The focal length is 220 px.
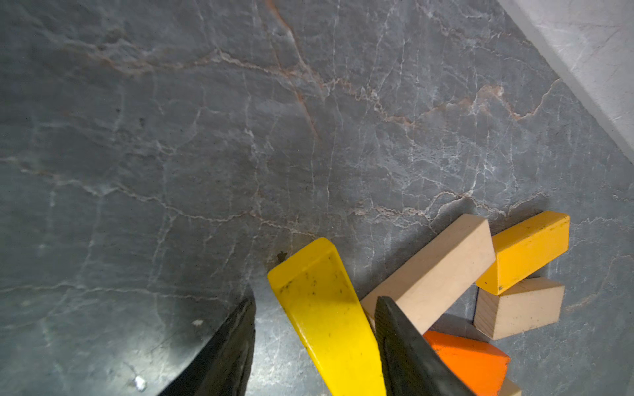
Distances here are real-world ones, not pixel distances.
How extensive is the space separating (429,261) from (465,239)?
0.079 ft

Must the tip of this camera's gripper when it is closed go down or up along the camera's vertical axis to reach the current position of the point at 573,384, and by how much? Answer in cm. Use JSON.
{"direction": "down", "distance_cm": 15.5}

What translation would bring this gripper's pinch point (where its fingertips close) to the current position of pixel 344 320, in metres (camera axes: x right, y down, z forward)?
(0.013, 0.004, 0.003)

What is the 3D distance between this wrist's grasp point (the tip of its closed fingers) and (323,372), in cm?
2.5

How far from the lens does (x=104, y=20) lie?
0.225ft

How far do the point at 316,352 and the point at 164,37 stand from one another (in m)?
0.126

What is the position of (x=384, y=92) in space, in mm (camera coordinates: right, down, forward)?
(34, -45, 111)

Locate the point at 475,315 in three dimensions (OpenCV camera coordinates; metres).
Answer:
(0.115, 0.085, 0.160)

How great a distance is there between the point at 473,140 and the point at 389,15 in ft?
0.286

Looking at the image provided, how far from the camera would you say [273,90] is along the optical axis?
0.296 feet

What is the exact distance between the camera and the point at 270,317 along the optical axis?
10.0 cm

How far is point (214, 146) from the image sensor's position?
84 millimetres

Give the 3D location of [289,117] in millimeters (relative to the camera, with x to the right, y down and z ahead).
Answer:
(-11, -29, 94)

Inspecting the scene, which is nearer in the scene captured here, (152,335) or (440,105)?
(152,335)

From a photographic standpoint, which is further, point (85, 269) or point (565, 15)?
point (565, 15)

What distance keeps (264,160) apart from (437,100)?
0.102 metres

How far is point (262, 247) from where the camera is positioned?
9.5 cm

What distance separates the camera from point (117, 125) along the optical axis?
7.2 cm

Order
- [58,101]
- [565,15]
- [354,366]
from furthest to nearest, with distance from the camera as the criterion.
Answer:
[565,15] → [354,366] → [58,101]

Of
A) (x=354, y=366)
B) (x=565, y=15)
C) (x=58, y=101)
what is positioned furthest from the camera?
(x=565, y=15)

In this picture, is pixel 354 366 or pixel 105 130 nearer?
pixel 105 130

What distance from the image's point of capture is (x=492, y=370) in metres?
0.151

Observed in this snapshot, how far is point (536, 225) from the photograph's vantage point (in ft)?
0.523

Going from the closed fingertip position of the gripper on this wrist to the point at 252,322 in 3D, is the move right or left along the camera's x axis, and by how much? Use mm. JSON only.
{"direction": "left", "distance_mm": 26}

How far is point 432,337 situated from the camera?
135 mm

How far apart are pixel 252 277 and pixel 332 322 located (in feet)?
0.129

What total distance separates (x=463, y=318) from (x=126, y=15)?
232mm
